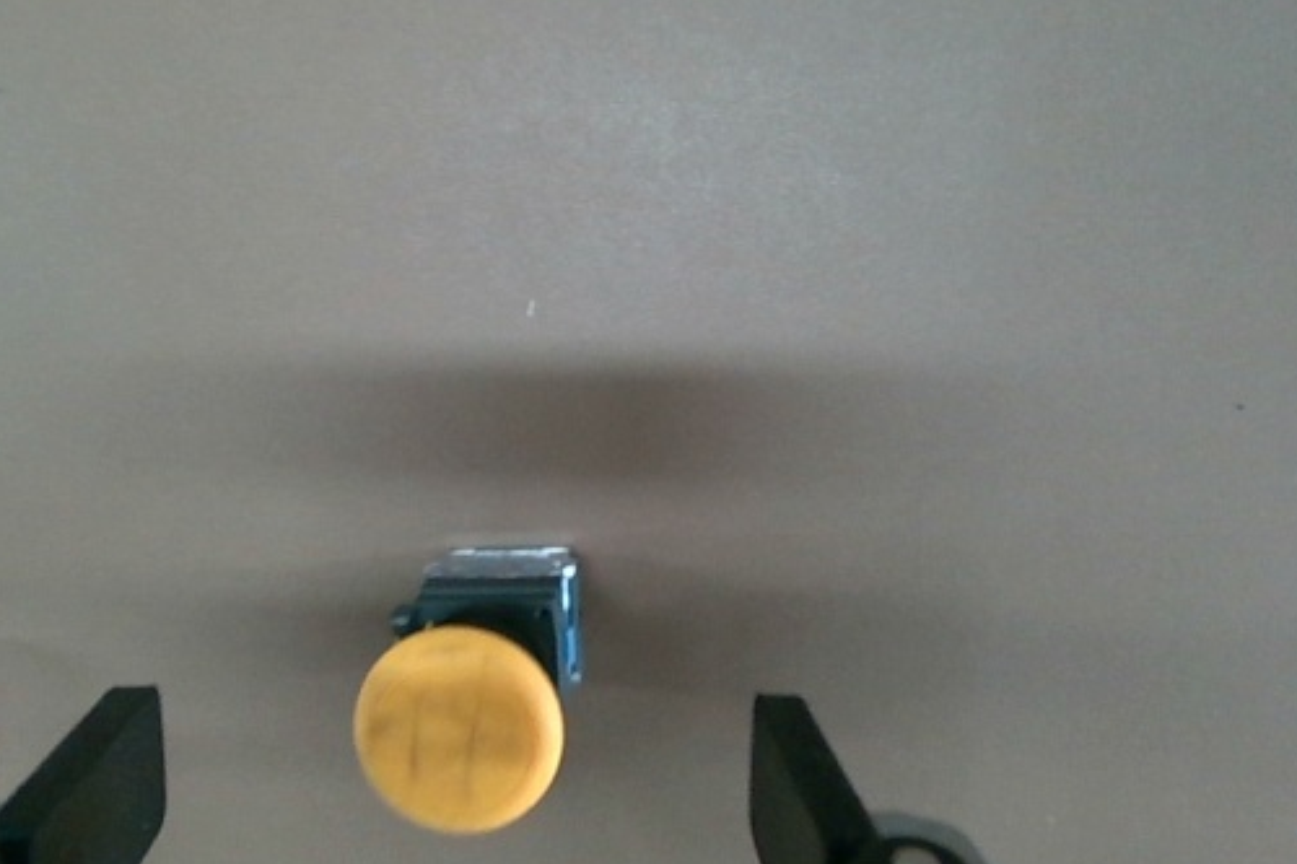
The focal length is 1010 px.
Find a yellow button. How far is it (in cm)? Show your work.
Position in the image: (460, 732)
Edge pixels: (354, 729), (564, 729)
Size in pixels = 564 - 354 = 210 px
Physical size ≈ 4.0 cm
Distance = focal length * physical size / size in pixels = 1010 * 4.0 / 210 = 19.2 cm
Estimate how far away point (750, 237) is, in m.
0.25
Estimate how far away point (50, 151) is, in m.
0.26
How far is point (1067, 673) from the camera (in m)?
0.25
